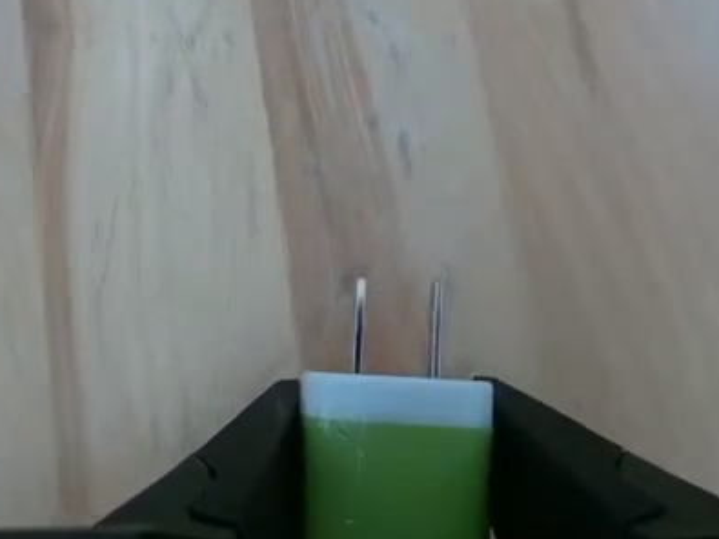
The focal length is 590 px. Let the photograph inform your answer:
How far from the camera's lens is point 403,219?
0.12 metres

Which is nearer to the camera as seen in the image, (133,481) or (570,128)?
(133,481)

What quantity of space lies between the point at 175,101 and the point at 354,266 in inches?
1.94

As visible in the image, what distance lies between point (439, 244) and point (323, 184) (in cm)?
2.6

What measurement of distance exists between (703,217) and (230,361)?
0.10 meters

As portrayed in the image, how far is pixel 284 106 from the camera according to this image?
0.396ft

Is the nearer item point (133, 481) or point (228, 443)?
point (228, 443)

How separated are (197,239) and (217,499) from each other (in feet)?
0.20

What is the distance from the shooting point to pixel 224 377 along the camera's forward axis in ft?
0.36

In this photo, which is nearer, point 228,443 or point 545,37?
point 228,443

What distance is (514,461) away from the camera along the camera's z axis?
8.5cm

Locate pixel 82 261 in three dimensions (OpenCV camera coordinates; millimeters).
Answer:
(-53, -2, 110)

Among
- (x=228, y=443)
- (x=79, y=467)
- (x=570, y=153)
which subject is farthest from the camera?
(x=570, y=153)

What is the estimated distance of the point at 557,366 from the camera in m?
0.12

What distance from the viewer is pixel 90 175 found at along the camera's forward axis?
114 mm

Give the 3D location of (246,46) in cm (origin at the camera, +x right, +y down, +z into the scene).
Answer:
(-2.3, -4.6, 12.3)

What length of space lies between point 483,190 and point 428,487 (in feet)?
0.20

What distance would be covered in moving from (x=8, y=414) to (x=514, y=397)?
90 millimetres

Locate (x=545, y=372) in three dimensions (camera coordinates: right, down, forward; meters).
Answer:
(0.036, 0.020, 0.114)

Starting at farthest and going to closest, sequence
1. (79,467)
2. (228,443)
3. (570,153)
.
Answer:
(570,153) → (79,467) → (228,443)

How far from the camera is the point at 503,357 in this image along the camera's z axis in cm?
11.4

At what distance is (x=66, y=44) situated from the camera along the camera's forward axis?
11.9cm

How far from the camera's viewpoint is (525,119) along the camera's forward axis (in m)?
0.12
